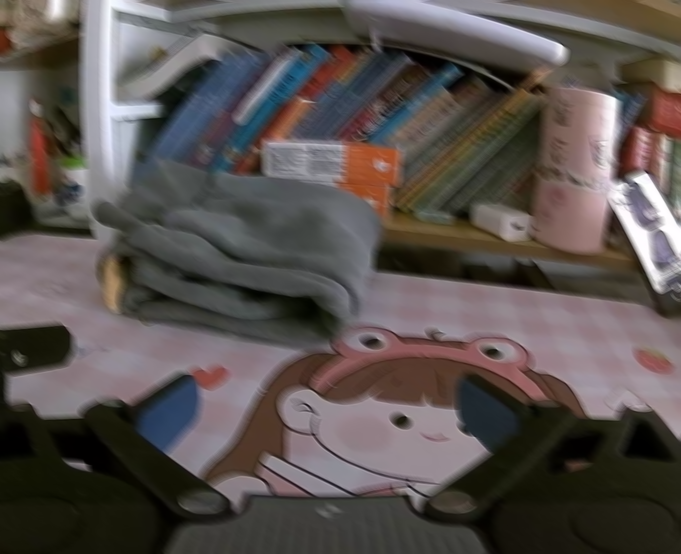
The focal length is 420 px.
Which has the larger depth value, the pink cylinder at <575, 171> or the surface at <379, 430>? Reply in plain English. Seen from the camera, of the pink cylinder at <575, 171> and the surface at <379, 430> the further one is the pink cylinder at <575, 171>.
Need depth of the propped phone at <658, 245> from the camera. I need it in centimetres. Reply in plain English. The propped phone at <658, 245> sits 36 cm from the camera.
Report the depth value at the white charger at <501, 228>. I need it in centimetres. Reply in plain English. By my estimate, the white charger at <501, 228> is 40 cm from the camera.
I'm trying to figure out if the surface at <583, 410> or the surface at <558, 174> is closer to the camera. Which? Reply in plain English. Between the surface at <583, 410> and the surface at <558, 174>, the one that comes first in depth is the surface at <583, 410>.
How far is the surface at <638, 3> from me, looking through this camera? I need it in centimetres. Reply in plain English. In this image, the depth of the surface at <638, 3> is roughly 28 cm.
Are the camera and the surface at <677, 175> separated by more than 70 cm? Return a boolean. false
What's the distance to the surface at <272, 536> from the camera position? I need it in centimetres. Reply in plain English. The camera is separated from the surface at <272, 536> by 5 cm.
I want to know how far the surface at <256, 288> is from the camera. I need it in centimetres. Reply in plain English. Measured from the camera, the surface at <256, 288> is 27 cm away.
